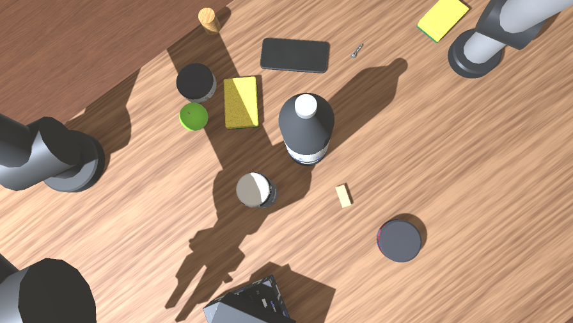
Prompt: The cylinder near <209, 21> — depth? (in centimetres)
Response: roughly 78.2 centimeters

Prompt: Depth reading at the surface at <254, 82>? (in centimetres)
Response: roughly 78.6 centimeters

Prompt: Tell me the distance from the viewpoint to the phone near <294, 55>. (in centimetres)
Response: roughly 80.5 centimeters

